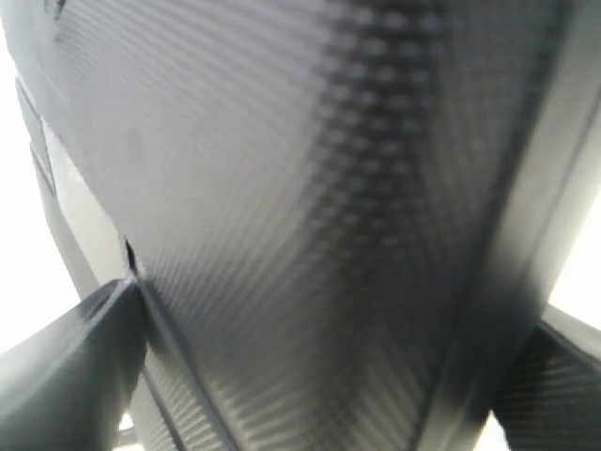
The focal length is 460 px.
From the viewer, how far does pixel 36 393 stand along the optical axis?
0.07 m

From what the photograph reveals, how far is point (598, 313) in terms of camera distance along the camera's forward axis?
0.668 feet

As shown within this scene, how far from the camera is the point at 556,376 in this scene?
82 mm

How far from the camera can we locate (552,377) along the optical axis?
0.271ft

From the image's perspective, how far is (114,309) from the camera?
0.319ft

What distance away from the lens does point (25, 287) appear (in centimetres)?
32.1

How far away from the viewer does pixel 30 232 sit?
360mm

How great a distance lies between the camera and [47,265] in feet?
1.07
